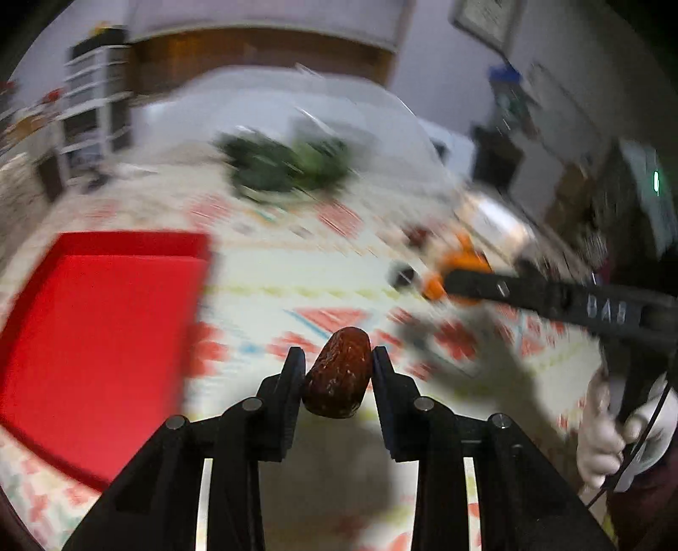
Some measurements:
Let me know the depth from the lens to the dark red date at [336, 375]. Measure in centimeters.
10.0 centimeters
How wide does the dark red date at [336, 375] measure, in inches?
1.0 inches
